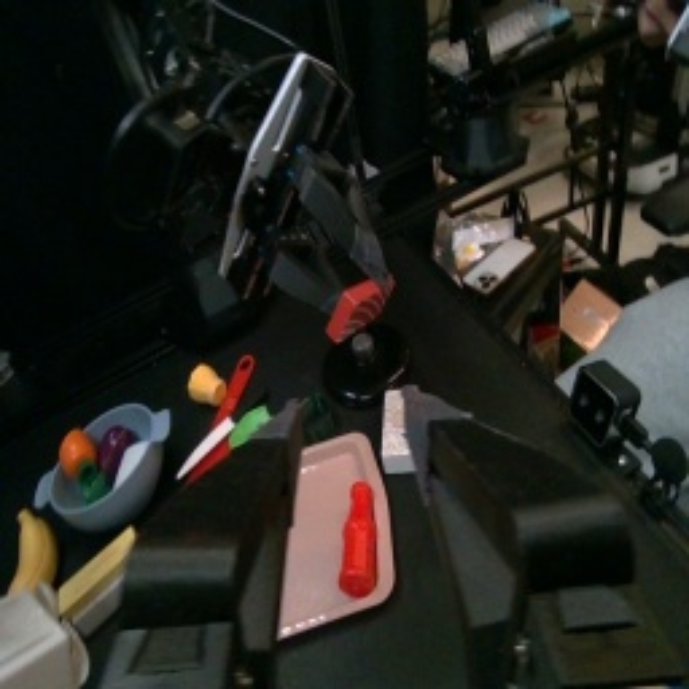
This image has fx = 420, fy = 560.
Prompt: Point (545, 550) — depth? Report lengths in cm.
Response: 7.1 centimetres

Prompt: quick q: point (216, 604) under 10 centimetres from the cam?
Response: yes

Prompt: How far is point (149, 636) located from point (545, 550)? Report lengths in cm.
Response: 6.7 centimetres

